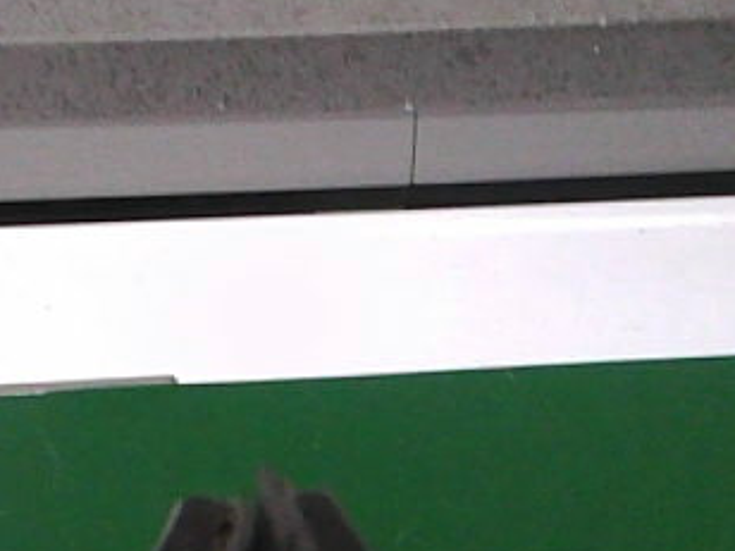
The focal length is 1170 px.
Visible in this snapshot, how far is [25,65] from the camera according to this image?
0.502m

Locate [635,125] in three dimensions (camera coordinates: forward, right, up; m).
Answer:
(0.558, 0.122, 0.069)

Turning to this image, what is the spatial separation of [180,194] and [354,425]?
0.235 m

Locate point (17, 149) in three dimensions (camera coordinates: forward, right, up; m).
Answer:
(0.533, -0.162, 0.059)

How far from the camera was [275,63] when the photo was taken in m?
0.513

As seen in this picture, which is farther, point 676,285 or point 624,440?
point 676,285

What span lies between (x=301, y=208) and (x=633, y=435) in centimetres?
25.2

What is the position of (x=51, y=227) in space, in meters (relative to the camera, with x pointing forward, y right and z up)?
(0.552, -0.152, 0.023)

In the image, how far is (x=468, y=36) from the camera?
0.514 metres

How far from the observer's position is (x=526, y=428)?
0.362m

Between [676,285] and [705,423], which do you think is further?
[676,285]

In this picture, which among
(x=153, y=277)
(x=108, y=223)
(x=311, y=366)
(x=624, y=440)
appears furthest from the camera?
(x=108, y=223)

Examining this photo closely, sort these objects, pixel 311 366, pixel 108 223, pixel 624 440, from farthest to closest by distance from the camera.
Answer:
pixel 108 223 → pixel 311 366 → pixel 624 440

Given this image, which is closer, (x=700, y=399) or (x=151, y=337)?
(x=700, y=399)

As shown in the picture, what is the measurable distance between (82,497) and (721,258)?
12.88 inches

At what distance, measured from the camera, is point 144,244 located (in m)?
0.543

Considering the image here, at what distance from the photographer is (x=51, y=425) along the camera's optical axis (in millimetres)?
356

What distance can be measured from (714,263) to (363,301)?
15.8cm

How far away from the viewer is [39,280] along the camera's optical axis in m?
0.520

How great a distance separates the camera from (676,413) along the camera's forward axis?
36.8cm

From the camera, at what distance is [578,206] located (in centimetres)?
57.4

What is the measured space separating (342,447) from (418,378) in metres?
0.039

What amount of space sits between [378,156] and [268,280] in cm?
8.3
